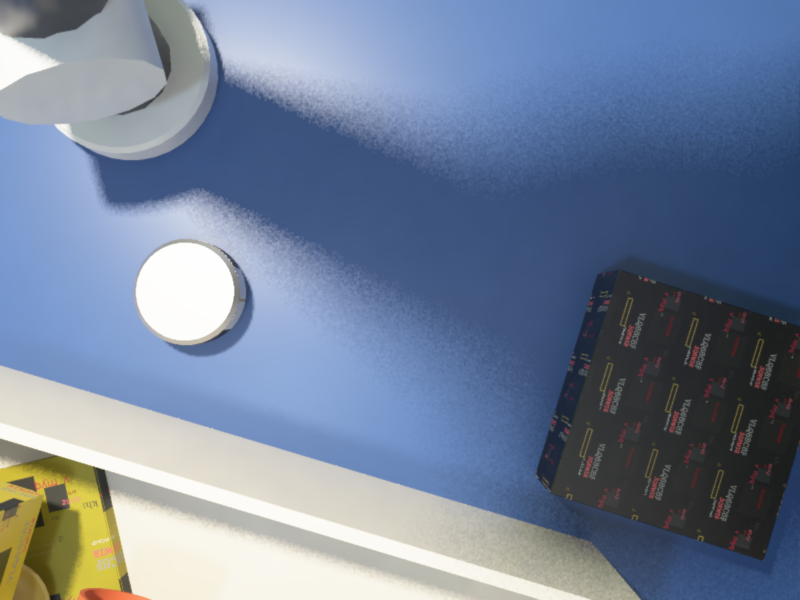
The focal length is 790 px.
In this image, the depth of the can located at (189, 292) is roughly 24.8 in.
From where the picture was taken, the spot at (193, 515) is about 25.9 in away.
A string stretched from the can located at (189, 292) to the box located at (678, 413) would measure 15.3 in.
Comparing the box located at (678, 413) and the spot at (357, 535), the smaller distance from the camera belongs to the spot at (357, 535).
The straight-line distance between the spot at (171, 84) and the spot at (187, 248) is 5.2 in.
